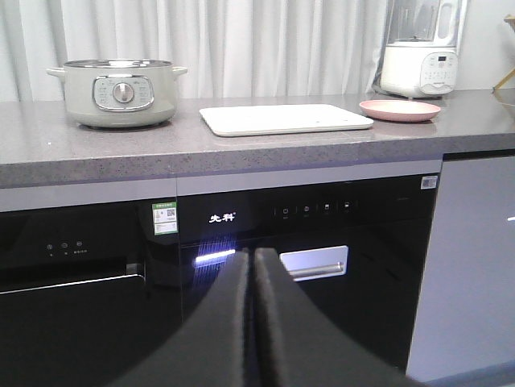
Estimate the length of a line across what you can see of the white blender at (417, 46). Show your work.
Physical size: about 23.0 cm
Endpoints: (387, 42), (456, 51)
Size in pixels = sqrt((456 - 387)^2 + (51 - 42)^2) = 70 px
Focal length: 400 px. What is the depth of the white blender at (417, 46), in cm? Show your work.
Depth = focal length * physical size / size in pixels = 400 * 23.0 / 70 = 131.4 cm
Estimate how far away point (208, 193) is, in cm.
77.1
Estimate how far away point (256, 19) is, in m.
1.301
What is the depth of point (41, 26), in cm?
115.4
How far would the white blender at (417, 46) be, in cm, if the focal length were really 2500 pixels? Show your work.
Depth = focal length * physical size / size in pixels = 2500 * 23.0 / 70 = 821.4 cm
